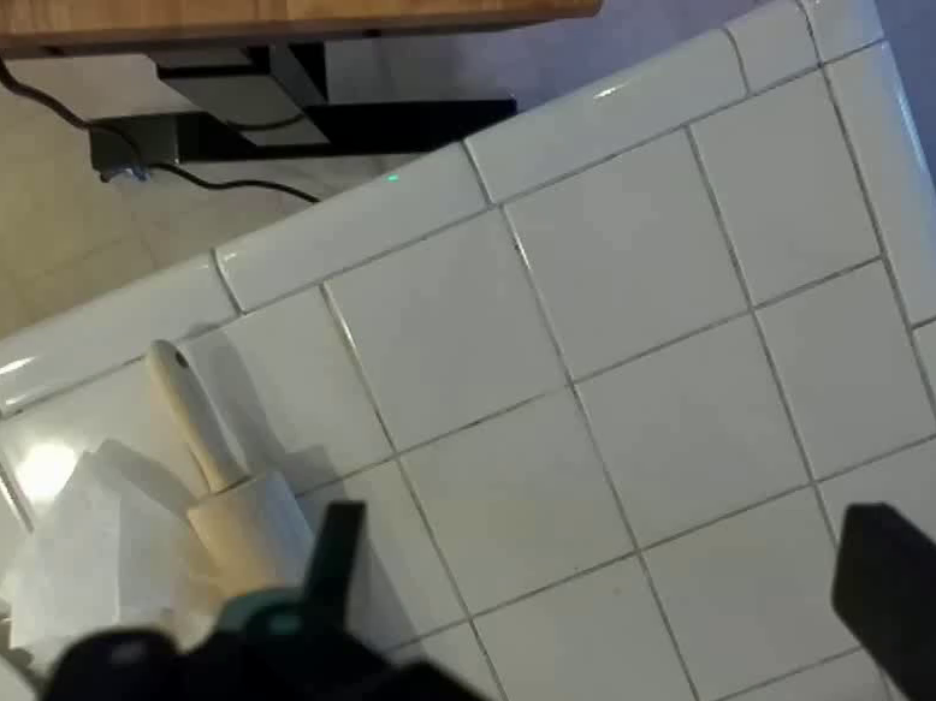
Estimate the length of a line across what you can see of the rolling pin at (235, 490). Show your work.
Real span ≈ 14.2 cm
Edge pixels: (178, 351), (274, 586)
Span in the image = √((274 - 178)² + (586 - 351)²) = 254 px
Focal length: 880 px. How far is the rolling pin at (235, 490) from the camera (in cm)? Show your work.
Depth = focal length × real span / span in the image = 880 × 14.2 / 254 = 49.2 cm
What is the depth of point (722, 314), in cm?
51.6
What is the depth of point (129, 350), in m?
0.52
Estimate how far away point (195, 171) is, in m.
1.33
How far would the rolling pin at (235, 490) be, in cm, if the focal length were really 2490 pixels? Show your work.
Depth = focal length × real span / span in the image = 2490 × 14.2 / 254 = 139.2 cm
